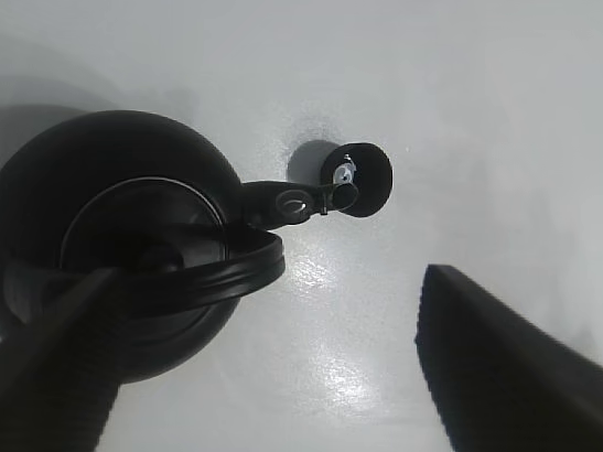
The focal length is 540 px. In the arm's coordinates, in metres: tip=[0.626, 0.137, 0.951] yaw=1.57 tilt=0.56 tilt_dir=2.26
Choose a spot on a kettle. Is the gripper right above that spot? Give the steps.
Kettle: pixel (97, 241)
Going straight down, the gripper lands at: (142, 234)
Error right in the picture: about -0.017 m
Error up in the picture: about -0.002 m
Picture right, in the arm's axes = (cos(yaw), sin(yaw)) = (cos(1.57), sin(1.57)) = (0.001, 1.000)
Picture up, in the arm's axes = (-sin(yaw), cos(yaw)) = (-1.000, 0.001)
Move = error right * picture right + error up * picture up = -0.017 * (0.001, 1.000) + (-0.002) * (-1.000, 0.001) = (0.002, -0.017) m
Goal = tip + move = (0.626, 0.137) + (0.002, -0.017) = (0.628, 0.120) m
Length of the move = sqrt(0.002^2 + (-0.017)^2) = 0.017 m
Lined up (within 0.02 m)? 0.017 < 0.02, so yes
